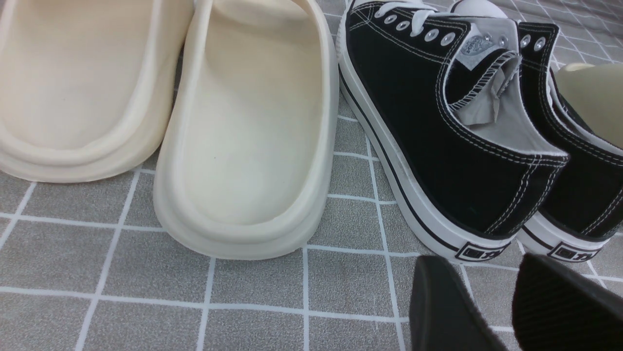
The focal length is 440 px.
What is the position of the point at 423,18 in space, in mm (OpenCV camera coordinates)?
(71, -104, 284)

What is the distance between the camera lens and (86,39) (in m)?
0.298

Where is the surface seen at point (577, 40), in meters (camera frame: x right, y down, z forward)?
(0.328, -0.175, 0.547)

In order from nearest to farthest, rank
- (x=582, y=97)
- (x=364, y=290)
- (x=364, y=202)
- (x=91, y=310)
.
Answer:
(x=91, y=310) < (x=364, y=290) < (x=364, y=202) < (x=582, y=97)

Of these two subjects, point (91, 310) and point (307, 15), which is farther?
point (307, 15)

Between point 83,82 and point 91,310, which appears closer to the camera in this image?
point 91,310

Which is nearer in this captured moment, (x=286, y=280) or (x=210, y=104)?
(x=286, y=280)

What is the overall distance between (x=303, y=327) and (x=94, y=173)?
0.131 m

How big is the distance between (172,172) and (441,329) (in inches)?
5.93

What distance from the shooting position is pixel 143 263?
212mm

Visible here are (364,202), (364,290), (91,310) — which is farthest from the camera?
(364,202)

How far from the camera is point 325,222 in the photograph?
0.838 ft

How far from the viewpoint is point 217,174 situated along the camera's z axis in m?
0.237

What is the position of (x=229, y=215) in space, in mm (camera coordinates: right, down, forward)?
(-42, 17, 219)

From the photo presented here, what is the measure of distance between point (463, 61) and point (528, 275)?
7.54 inches

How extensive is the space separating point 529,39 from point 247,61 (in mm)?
177

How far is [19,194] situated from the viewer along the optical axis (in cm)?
22.1

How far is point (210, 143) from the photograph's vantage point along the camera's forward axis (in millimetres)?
249

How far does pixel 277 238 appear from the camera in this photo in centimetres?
20.8

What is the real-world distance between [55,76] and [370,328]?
0.234 metres

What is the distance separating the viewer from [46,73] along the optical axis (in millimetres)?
266

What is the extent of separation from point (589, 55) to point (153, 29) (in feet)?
1.638

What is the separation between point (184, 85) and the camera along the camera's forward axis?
0.243m
